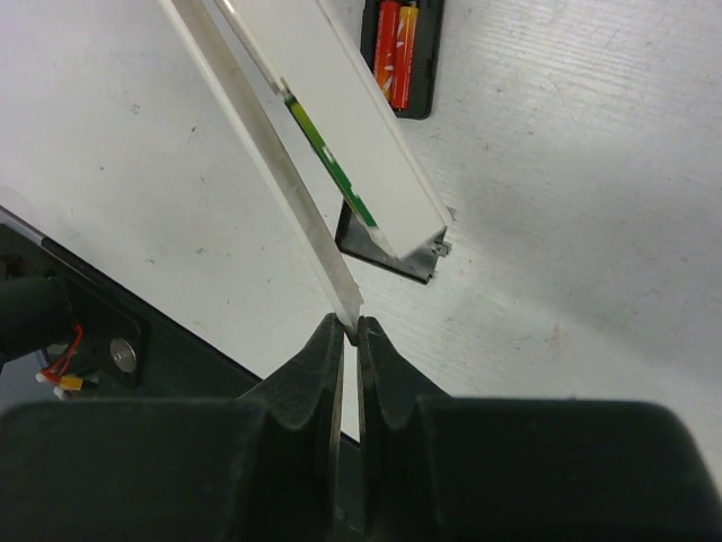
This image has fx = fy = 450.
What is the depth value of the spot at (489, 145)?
Its depth is about 0.205 m.

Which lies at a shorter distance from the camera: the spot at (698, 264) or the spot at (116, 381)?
The spot at (698, 264) is closer.

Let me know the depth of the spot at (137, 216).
The spot at (137, 216) sits about 0.323 m away.

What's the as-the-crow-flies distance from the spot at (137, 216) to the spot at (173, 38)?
It's about 0.125 m.

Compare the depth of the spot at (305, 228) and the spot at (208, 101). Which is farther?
The spot at (208, 101) is further away.

